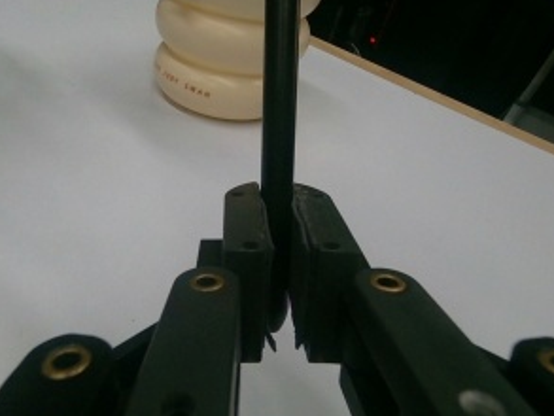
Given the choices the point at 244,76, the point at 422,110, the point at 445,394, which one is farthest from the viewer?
the point at 422,110

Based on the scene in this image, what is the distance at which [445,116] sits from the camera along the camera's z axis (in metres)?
0.367

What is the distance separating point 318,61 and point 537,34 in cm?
129.3

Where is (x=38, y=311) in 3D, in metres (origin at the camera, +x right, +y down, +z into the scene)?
(-0.084, 0.036, 0.138)

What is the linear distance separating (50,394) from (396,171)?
25.2cm

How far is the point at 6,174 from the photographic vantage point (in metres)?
0.185

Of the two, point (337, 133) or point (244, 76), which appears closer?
point (244, 76)

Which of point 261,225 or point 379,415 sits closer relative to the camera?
point 379,415

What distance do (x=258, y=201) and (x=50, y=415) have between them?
0.062 m

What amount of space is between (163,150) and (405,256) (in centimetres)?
14.2

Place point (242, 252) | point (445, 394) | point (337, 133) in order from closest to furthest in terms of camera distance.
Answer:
point (445, 394), point (242, 252), point (337, 133)

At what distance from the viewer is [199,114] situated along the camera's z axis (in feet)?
0.890

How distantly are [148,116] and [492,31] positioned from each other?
60.04 inches

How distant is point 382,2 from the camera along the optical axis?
1.754 metres

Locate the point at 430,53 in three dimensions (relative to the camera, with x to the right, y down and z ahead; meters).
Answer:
(0.560, -0.568, 1.564)

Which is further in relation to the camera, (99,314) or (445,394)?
(99,314)

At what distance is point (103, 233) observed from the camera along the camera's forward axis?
0.172 m

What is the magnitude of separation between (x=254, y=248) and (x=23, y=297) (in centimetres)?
10.9

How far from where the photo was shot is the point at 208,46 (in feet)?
0.769

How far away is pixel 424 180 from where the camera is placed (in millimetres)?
273

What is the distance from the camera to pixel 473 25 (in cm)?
142.7

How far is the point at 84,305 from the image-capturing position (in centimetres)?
14.4

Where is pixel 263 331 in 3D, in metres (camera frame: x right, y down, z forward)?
(-0.003, 0.024, 0.080)
